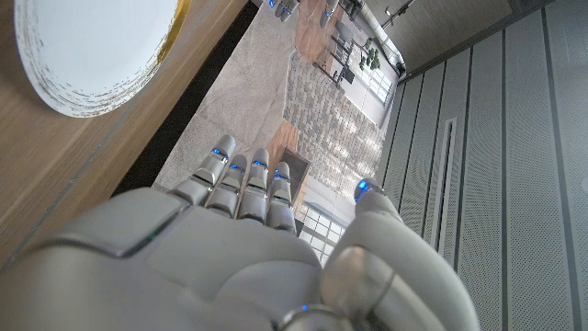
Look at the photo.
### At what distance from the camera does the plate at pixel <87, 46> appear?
Roughly 8.4 inches from the viewpoint.

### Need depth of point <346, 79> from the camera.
Its depth is about 37.9 inches.

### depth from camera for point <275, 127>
Close to 29.5 inches.

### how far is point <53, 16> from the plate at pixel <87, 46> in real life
Around 2.0 inches.

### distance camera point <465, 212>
Point <465, 212> sits about 48.7 inches away.

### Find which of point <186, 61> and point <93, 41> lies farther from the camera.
Point <186, 61> lies farther out.

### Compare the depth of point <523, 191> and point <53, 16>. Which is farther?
That would be point <523, 191>.

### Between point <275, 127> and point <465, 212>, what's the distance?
My estimate is 50.4 inches.

